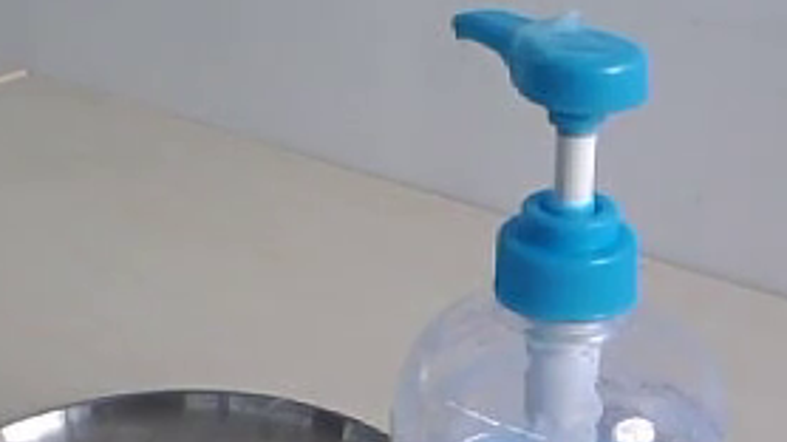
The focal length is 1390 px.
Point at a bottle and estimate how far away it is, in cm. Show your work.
Position in the image: (553, 409)
Edges: (398, 394), (721, 409)
Size in pixels = √((721 - 398)² + (409 - 394)²) = 323 px
True size ≈ 8.5 cm
Depth = focal length · true size / size in pixels = 1390 · 8.5 / 323 = 36.6 cm
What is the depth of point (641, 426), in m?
0.352
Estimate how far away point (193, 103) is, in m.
1.011
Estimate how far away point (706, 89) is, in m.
0.758
